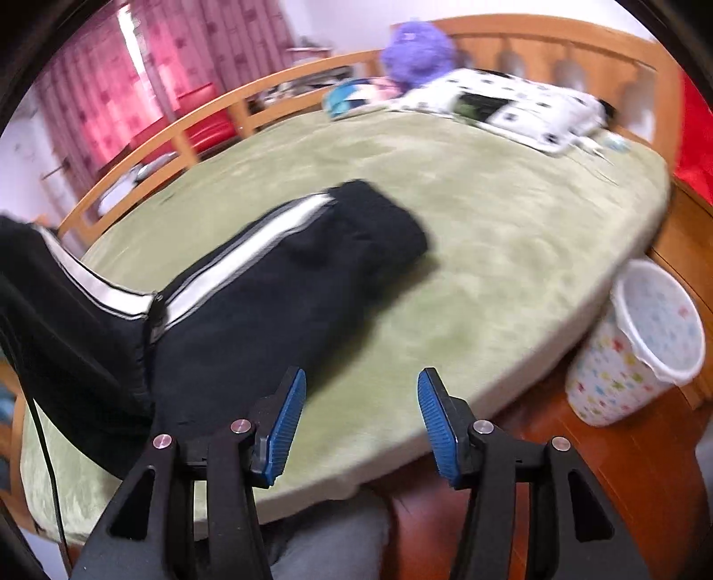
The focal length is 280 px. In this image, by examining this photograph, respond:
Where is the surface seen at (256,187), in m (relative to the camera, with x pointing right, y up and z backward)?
(-0.237, 0.262, -0.547)

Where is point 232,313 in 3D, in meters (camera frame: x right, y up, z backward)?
(-0.134, -0.010, -0.263)

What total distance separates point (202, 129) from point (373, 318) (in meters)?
2.279

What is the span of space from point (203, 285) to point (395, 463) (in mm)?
283

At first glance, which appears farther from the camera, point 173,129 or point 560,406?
point 173,129

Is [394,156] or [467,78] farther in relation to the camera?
[467,78]

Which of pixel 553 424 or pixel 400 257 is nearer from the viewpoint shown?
pixel 400 257

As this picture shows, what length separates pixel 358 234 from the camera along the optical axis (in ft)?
0.808

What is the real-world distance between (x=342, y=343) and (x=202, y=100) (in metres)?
2.341

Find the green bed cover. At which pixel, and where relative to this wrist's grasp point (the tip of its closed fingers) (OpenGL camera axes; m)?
[490,232], offset (0.148, 0.118, -0.155)

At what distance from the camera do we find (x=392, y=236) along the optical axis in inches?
9.57

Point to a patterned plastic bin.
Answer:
(637,344)

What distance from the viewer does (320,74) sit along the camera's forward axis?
4.983 ft

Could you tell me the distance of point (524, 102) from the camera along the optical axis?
17.07 inches

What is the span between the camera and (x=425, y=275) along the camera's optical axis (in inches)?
10.48

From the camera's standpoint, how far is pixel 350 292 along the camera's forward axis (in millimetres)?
222

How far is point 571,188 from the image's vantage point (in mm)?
308

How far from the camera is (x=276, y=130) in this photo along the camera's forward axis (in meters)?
0.888

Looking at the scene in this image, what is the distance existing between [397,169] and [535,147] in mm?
305
